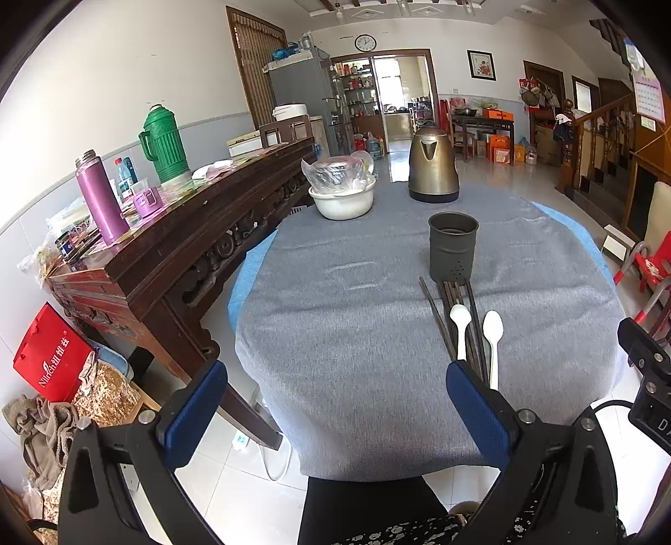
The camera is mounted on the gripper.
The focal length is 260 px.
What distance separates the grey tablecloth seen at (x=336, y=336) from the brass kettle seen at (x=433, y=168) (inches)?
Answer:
22 in
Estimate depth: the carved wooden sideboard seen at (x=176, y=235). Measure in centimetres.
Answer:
41 cm
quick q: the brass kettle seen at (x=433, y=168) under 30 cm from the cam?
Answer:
No
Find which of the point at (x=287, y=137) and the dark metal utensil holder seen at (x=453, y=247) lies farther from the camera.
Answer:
The point at (x=287, y=137)
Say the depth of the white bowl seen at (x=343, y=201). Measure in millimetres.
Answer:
639 mm
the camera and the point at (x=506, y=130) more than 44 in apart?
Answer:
Yes
